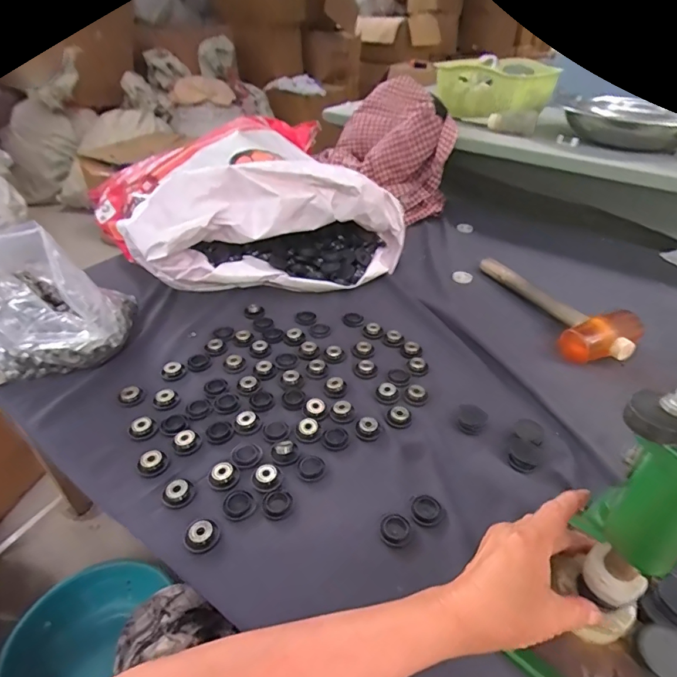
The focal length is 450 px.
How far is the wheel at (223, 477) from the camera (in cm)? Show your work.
Endpoints: (208, 475), (238, 475)
Actual size ≈ 3.3 cm
Size in the image = 238 − 208 = 30 px
Depth = focal length × actual size ÷ size in the image = 450 × 3.3 ÷ 30 = 49.5 cm
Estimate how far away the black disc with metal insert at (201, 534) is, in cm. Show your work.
Endpoints: (184, 536), (219, 536)
Actual size ≈ 3.3 cm
Size in the image = 219 − 184 = 35 px
Depth = focal length × actual size ÷ size in the image = 450 × 3.3 ÷ 35 = 42.4 cm
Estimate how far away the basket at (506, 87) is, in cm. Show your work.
Endpoints: (435, 91), (558, 79)
Actual size ≈ 29.1 cm
Size in the image = √((558 − 435)² + (91 − 79)²) = 124 px
Depth = focal length × actual size ÷ size in the image = 450 × 29.1 ÷ 124 = 105.6 cm
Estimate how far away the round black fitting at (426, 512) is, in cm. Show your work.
Endpoints: (426, 494), (426, 527)
Actual size ≈ 3.3 cm
Size in the image = 527 − 494 = 33 px
Depth = focal length × actual size ÷ size in the image = 450 × 3.3 ÷ 33 = 45.0 cm
